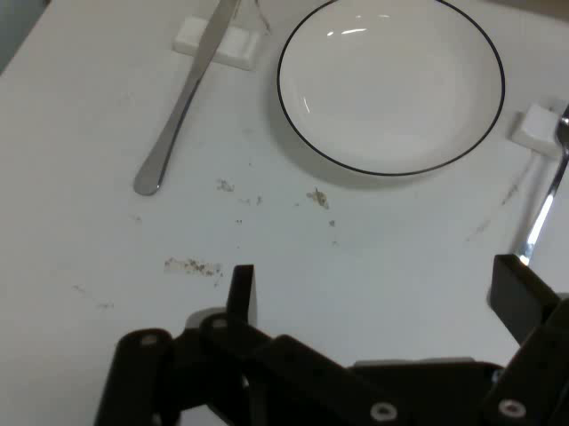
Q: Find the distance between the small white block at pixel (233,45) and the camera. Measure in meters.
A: Roughly 0.478 meters.
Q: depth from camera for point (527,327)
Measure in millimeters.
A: Roughly 154 millimeters.
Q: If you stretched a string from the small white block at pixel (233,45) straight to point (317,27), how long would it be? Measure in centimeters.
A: Roughly 7.6 centimeters.
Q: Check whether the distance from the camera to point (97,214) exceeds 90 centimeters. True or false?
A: False.
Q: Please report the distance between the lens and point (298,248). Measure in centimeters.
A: Roughly 41.8 centimeters.
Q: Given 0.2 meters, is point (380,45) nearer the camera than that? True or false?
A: False.
